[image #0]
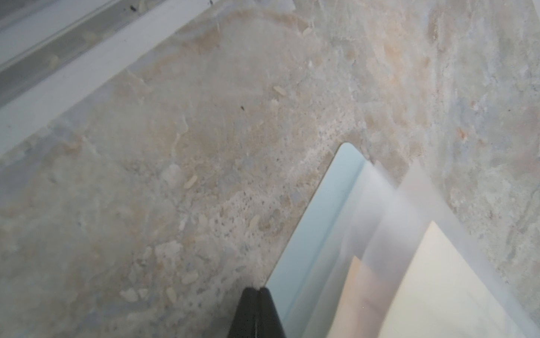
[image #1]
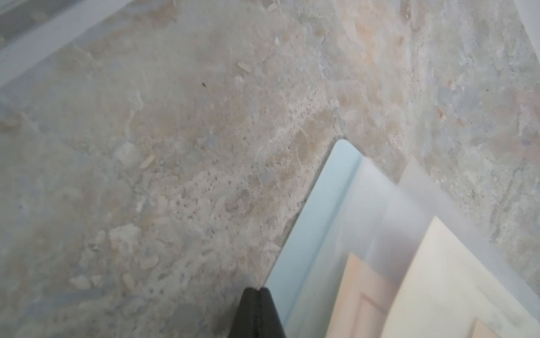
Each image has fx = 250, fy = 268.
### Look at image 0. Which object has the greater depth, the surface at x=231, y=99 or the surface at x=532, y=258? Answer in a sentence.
That's the surface at x=532, y=258.

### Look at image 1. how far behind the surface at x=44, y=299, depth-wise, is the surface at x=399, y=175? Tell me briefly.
About 81 millimetres further away.

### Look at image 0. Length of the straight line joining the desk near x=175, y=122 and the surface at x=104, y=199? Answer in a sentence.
It comes to 33 millimetres.

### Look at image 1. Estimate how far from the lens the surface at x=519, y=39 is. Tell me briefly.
About 262 millimetres.

